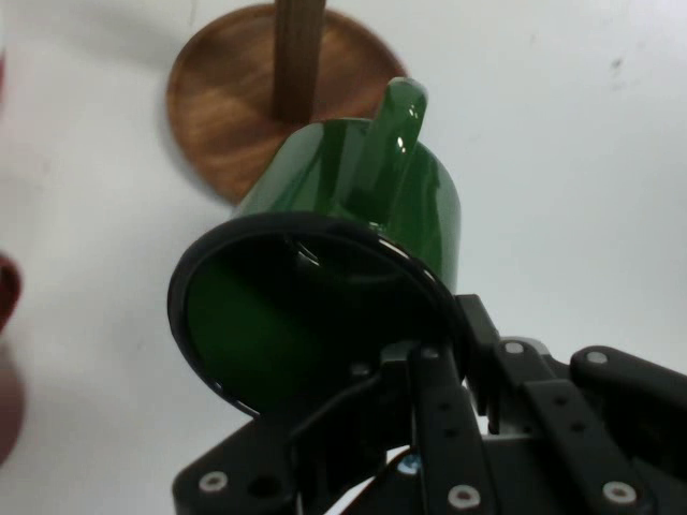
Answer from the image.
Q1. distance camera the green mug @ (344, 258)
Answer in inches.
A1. 9 in

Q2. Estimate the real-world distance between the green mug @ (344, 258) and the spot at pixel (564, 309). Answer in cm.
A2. 19 cm

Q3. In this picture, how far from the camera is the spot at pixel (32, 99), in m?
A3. 0.37 m

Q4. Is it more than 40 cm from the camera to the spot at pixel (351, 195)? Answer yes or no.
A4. no

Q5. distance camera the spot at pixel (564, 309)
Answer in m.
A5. 0.38 m

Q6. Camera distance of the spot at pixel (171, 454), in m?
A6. 0.32 m

